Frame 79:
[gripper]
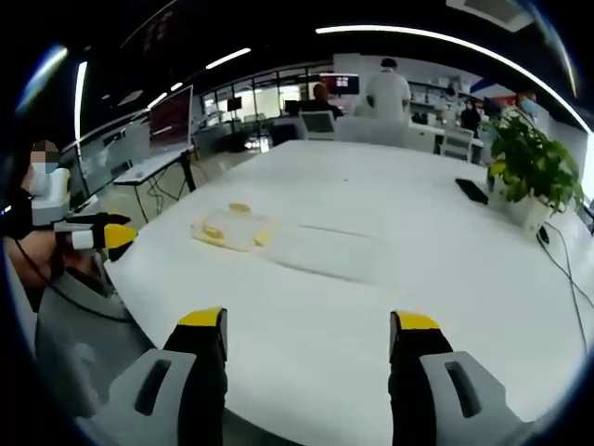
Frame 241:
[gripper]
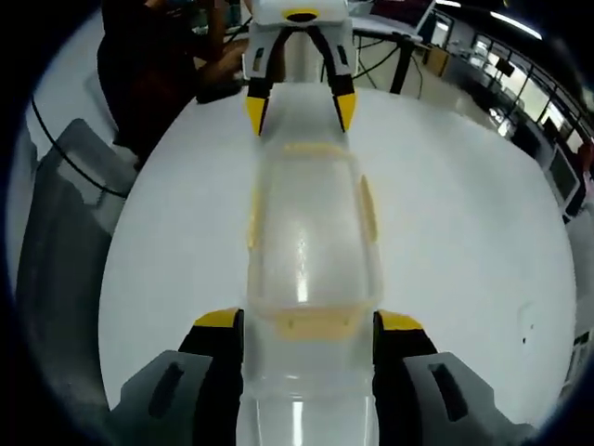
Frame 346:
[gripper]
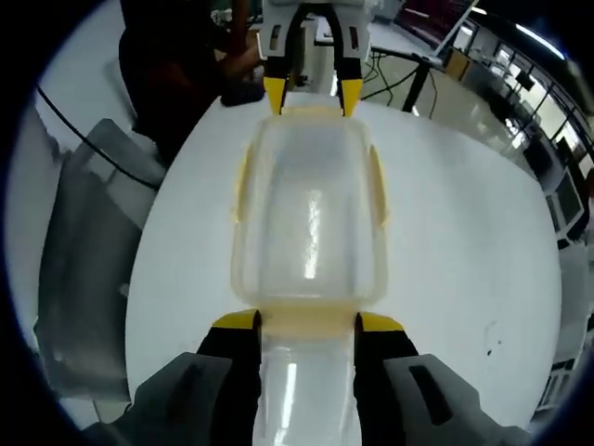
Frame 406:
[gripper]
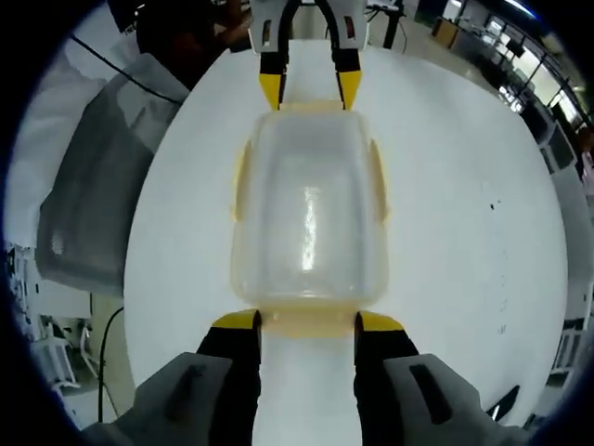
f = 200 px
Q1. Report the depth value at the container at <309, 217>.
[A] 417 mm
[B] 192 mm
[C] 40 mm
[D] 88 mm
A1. B

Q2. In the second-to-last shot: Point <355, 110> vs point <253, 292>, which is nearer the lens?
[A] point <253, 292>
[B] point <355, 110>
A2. A

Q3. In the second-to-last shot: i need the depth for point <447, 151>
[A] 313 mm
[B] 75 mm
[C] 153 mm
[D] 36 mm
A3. A

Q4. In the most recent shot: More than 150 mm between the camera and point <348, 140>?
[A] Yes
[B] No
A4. A

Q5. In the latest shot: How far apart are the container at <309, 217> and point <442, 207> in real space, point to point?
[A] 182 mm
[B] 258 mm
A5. A

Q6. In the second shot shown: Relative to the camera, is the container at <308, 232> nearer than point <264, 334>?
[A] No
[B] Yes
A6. A

